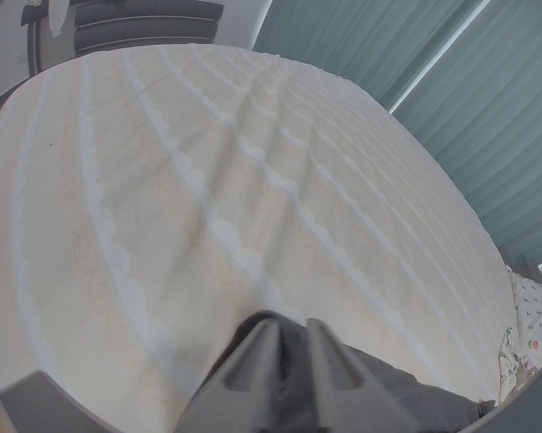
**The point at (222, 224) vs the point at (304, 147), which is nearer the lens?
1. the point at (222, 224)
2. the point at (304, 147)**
1. the point at (222, 224)

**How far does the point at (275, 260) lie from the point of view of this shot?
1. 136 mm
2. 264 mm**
1. 136 mm

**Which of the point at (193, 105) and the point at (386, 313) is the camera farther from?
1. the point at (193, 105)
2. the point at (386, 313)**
1. the point at (193, 105)

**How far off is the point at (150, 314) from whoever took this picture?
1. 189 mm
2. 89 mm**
2. 89 mm

